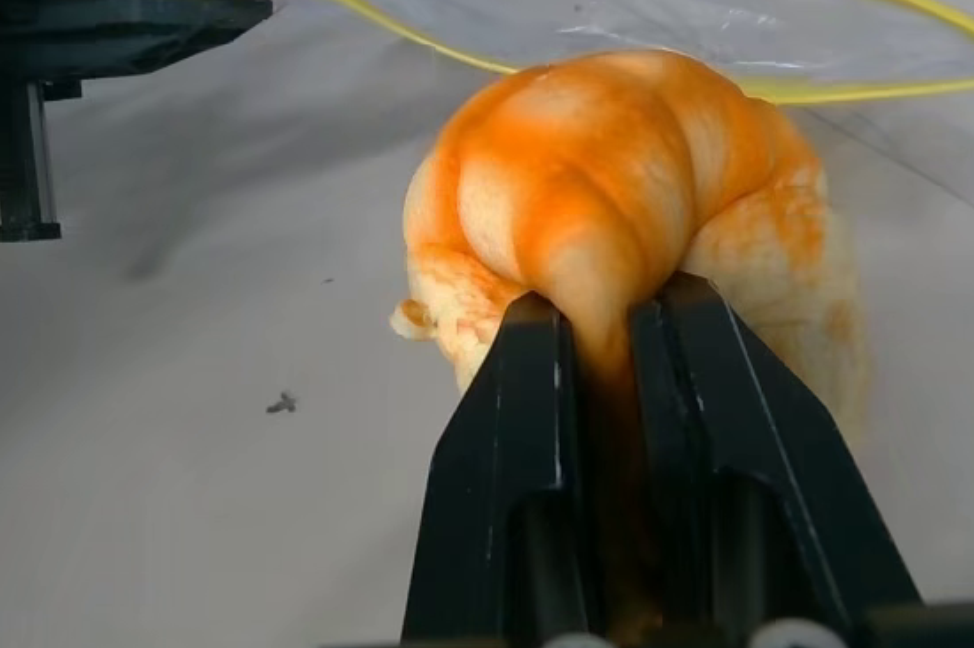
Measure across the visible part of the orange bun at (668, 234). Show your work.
Actual size ≈ 7.1 cm
Endpoints: (406, 199), (852, 259)
Size in pixels = sqrt((852 - 406)^2 + (259 - 199)^2) = 450 px
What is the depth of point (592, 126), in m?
0.088
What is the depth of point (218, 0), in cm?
20.1
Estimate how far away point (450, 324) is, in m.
0.098
